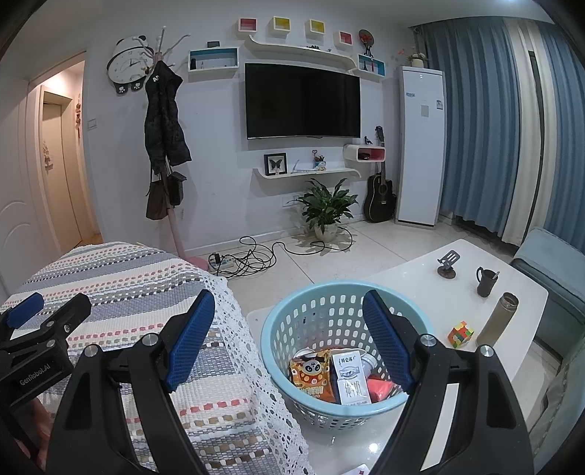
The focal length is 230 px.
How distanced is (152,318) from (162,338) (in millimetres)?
224

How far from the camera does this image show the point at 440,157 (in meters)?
1.859

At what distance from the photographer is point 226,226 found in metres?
1.858

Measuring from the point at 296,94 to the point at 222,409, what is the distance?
1947 millimetres

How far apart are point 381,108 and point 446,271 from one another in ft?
6.451

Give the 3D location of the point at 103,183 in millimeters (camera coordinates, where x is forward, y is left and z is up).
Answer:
(1285, 1475, 420)

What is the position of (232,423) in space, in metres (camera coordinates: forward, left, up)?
(0.140, 0.050, -0.158)

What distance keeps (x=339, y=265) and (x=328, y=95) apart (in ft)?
4.732

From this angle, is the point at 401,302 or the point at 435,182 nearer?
the point at 401,302

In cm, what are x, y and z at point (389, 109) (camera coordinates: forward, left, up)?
(207.4, -107.5, 141.3)

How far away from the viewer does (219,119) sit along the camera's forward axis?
1503 millimetres

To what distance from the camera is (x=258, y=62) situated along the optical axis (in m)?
1.419

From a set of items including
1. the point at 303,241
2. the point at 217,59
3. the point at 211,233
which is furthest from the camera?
the point at 303,241

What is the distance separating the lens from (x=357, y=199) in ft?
7.629

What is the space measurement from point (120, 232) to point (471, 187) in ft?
11.049

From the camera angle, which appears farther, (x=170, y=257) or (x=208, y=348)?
(x=170, y=257)

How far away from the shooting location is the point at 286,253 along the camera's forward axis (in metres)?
1.833

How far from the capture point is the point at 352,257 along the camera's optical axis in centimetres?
176.4

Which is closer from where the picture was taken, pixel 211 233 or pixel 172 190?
pixel 172 190

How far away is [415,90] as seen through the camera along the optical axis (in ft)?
5.533

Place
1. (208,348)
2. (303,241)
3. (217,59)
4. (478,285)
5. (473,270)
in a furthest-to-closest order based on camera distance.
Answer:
(303,241) → (217,59) → (473,270) → (478,285) → (208,348)

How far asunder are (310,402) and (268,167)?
1766 millimetres

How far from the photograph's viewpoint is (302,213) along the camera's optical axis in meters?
1.950
